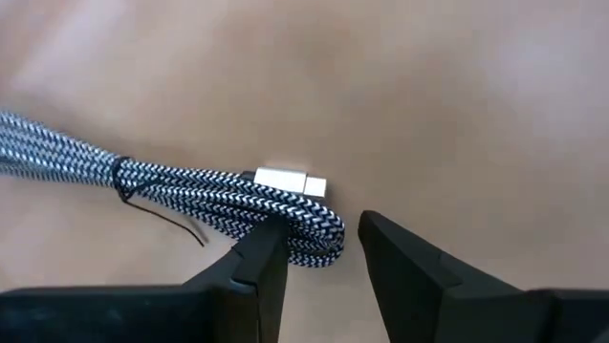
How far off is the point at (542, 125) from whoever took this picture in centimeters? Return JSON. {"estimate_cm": 8.3}
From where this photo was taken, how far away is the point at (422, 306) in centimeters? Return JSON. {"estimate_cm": 6.6}
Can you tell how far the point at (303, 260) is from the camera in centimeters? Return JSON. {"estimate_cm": 10.4}
